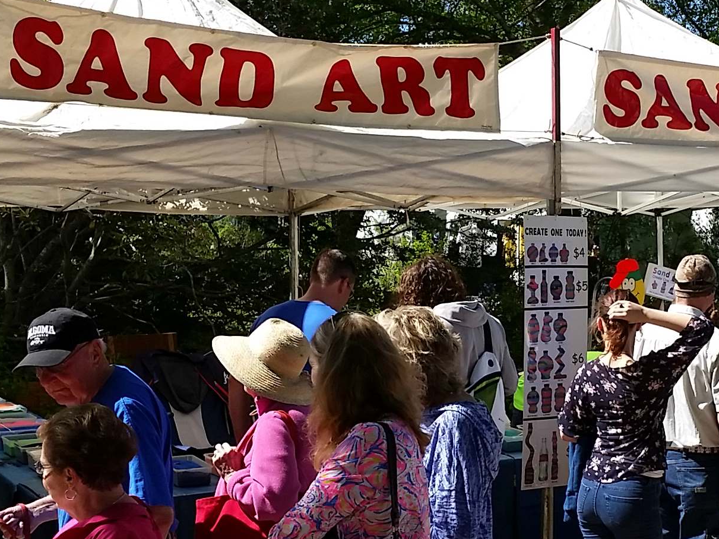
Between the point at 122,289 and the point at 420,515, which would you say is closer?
the point at 420,515

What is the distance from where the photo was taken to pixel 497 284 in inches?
681

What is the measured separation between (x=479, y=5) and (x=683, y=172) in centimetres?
1117

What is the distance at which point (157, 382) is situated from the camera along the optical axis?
827 centimetres

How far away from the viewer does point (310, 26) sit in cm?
1783

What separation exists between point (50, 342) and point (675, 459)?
2.83m

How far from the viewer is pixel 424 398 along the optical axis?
357 centimetres

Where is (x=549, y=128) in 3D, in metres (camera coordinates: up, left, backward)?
(0.83, -1.11, -8.18)

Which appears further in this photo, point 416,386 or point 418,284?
point 418,284

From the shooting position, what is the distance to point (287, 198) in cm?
1025

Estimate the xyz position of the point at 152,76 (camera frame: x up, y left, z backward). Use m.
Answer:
(0.80, 0.85, -6.03)

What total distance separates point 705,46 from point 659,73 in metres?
2.94

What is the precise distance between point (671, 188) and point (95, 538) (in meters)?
5.25

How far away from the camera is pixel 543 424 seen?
22.9 feet

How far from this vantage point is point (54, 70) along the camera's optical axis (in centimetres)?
582

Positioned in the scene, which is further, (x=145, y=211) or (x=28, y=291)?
(x=28, y=291)

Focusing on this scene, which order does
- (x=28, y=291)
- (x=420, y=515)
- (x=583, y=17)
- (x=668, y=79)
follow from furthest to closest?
(x=28, y=291), (x=583, y=17), (x=668, y=79), (x=420, y=515)

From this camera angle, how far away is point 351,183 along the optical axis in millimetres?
6707

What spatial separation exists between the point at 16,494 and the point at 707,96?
405cm

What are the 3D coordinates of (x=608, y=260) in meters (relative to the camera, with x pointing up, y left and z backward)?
(0.13, -3.33, -18.62)

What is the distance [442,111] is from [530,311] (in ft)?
3.63

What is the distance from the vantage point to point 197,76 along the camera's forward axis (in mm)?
6147

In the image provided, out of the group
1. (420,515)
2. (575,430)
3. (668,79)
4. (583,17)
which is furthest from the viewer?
(583,17)
